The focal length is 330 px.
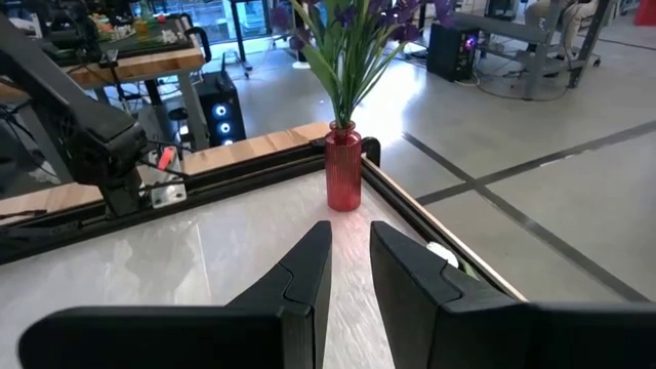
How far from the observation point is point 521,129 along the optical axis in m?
2.420

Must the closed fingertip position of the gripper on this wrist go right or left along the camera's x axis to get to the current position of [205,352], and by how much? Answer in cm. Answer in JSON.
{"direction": "left", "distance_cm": 2.3}

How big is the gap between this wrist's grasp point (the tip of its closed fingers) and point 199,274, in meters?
0.371

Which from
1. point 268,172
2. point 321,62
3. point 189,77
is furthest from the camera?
point 189,77

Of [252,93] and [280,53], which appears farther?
[280,53]

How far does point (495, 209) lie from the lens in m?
1.723

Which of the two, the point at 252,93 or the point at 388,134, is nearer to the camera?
the point at 388,134

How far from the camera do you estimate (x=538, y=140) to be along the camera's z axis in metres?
2.280

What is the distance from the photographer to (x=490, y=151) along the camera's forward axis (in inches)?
86.92

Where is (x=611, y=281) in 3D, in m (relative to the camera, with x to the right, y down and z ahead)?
(1.153, 0.400, 1.325)

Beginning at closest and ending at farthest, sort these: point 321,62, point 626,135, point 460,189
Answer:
point 321,62 < point 460,189 < point 626,135

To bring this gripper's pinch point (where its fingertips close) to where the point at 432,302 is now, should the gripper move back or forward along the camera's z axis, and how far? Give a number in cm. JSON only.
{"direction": "back", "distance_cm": 4.7}

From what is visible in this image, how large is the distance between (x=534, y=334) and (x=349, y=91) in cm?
38.0

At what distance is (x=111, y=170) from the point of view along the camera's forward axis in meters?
0.444

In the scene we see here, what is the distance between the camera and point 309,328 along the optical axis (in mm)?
51

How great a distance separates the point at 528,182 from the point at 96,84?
7.176 feet

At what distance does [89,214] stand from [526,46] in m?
4.216

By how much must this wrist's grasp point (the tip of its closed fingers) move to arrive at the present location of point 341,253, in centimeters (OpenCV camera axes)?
(1.0, 7.6, 33.0)

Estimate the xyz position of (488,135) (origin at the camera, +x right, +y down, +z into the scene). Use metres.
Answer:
(1.171, -0.335, 2.381)

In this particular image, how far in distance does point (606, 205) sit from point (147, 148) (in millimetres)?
2106

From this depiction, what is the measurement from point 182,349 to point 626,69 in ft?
15.024

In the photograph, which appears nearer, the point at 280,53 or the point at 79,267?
the point at 79,267

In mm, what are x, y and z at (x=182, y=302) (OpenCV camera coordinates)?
(-168, 142, 388)

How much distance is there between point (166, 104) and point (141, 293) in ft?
8.302

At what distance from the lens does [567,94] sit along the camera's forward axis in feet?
9.449

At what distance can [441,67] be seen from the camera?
11.085 feet

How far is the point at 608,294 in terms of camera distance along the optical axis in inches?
50.22
